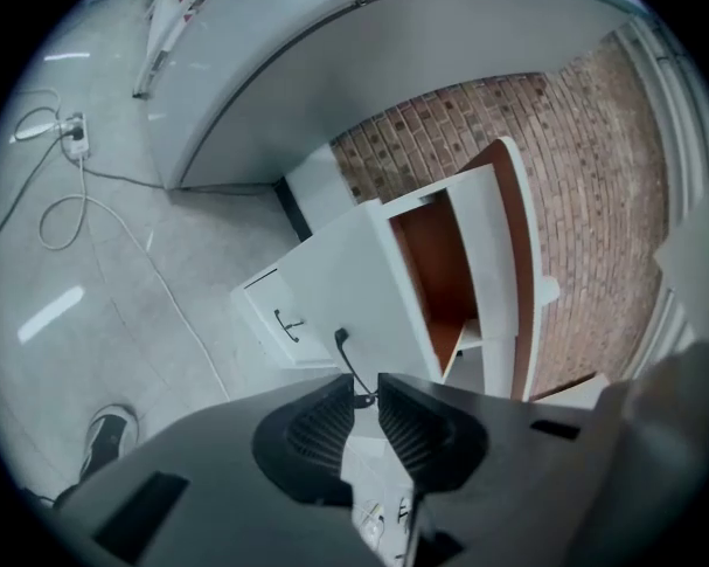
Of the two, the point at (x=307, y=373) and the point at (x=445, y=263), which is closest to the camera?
point at (x=445, y=263)
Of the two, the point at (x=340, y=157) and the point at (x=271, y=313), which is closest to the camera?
point at (x=271, y=313)
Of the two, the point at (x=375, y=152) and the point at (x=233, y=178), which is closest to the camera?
point at (x=233, y=178)
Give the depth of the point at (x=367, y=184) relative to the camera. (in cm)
73.4
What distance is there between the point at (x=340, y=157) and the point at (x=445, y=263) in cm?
69.7
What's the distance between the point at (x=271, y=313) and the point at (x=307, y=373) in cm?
35.7
